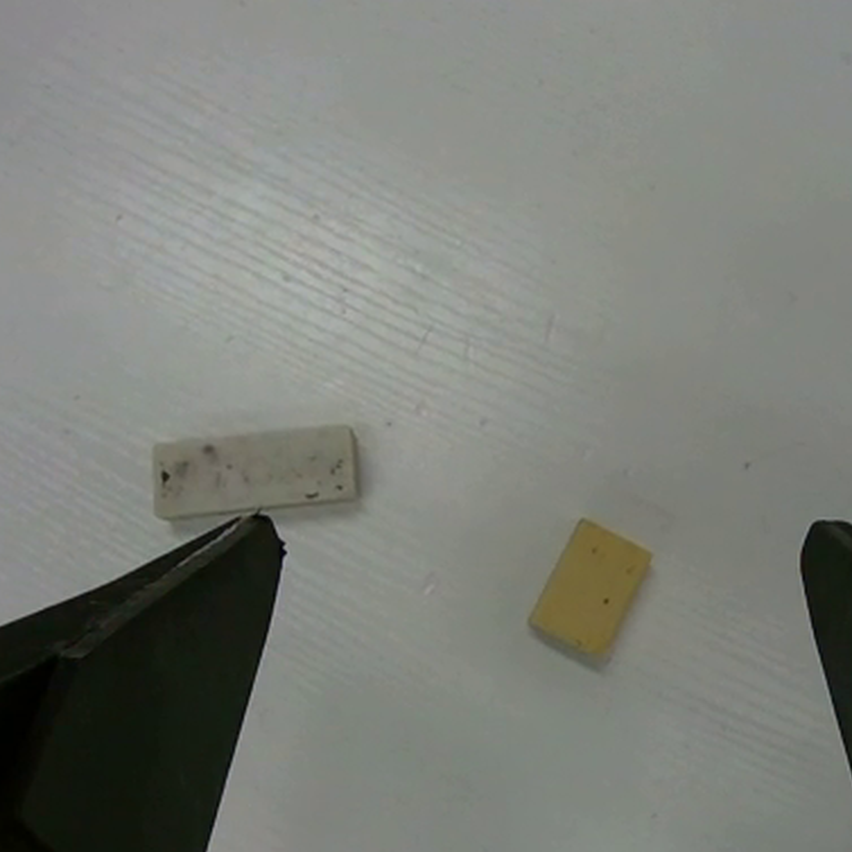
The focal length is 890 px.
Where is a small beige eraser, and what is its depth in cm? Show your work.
Position in the image: (579, 611)
Edges: (564, 643), (618, 536)
Span in the image = sqrt((618 - 564)**2 + (643 - 536)**2) = 120 px
Physical span ~ 3.2 cm
Distance from the camera = focal length * physical span / span in the image = 890 * 3.2 / 120 = 23.7 cm
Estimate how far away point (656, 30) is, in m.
0.288
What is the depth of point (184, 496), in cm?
24.1
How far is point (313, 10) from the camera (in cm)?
28.2
